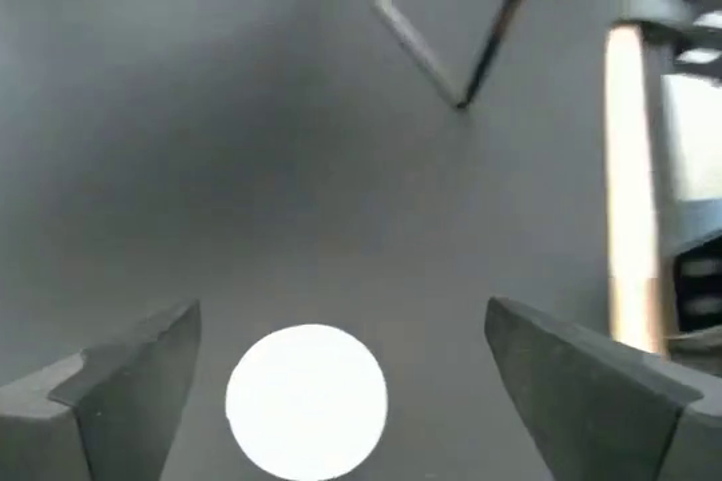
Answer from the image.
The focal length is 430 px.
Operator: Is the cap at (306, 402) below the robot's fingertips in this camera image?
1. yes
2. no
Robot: 1. yes
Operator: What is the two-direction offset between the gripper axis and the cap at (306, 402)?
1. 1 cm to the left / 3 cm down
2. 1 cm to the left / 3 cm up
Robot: 1. 1 cm to the left / 3 cm down
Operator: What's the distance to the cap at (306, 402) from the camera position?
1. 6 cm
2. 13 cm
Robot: 2. 13 cm
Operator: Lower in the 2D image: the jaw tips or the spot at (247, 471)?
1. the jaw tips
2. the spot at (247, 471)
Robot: 2. the spot at (247, 471)
